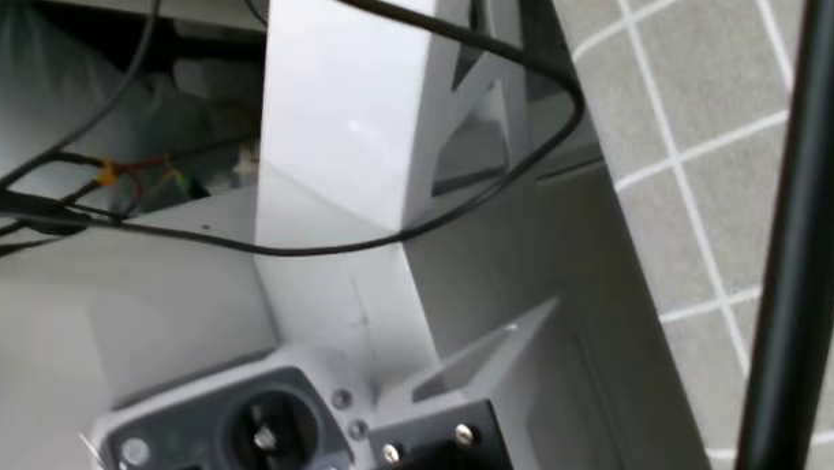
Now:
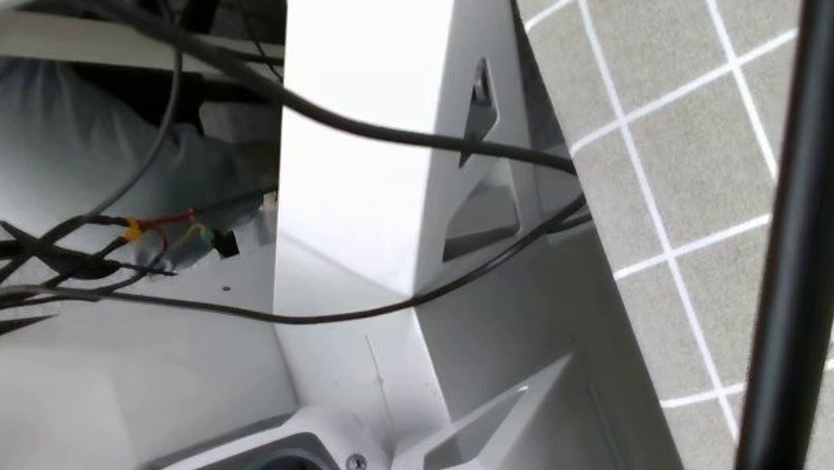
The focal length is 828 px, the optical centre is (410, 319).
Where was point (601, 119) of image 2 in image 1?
[607, 19]
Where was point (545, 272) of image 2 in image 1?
[533, 213]
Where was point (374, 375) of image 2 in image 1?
[359, 314]
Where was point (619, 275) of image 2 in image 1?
[620, 185]
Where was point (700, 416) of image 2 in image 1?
[702, 327]
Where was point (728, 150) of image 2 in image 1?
[739, 47]
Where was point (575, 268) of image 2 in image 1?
[563, 210]
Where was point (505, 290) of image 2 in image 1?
[494, 228]
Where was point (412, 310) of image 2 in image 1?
[400, 245]
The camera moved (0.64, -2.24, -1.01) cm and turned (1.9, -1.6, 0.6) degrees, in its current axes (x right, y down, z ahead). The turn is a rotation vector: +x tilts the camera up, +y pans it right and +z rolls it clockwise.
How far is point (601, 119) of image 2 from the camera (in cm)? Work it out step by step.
In image 1: (607, 19)
Lens distortion: small
With the camera's turn undone = (607, 19) rotated by (-1.9, 1.6, -0.6) degrees = (626, 46)
Disparity in y = 46 - 119 = -73 px
Pixels from centre = 46 - 319 = -273 px
Depth = (focal length * move down - pixels from centre * move ahead) / disparity = (828 * (-2.24) - (-273) * (-1.01)) / (-73) = (-1854.72 - 275.73) / (-73) = -2130.45 / (-73) = 29.2 cm
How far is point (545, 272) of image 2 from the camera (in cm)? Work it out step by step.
In image 1: (533, 213)
Lens distortion: small
With the camera's turn undone = (533, 213) rotated by (-1.9, 1.6, -0.6) degrees = (555, 239)
Disparity in y = 239 - 272 = -33 px
Pixels from centre = 239 - 319 = -80 px
Depth = (focal length * move down - pixels from centre * move ahead) / disparity = (828 * (-2.24) - (-80) * (-1.01)) / (-33) = (-1854.72 - 80.8) / (-33) = -1935.52 / (-33) = 58.7 cm
